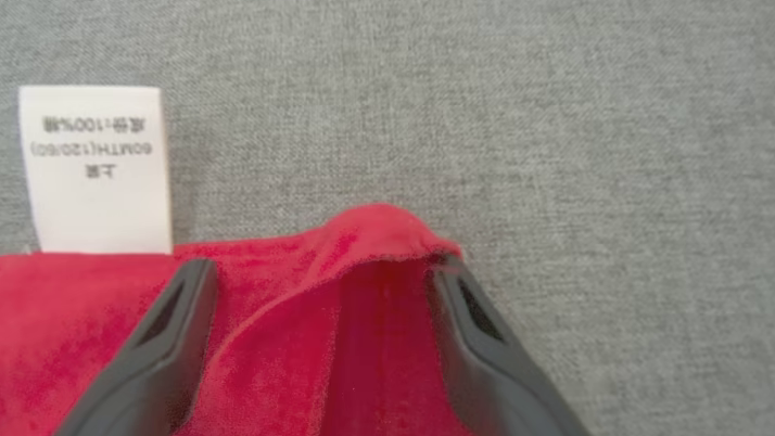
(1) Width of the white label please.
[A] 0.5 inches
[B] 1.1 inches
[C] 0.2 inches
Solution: B
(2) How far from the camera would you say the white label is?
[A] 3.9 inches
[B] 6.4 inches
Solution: A
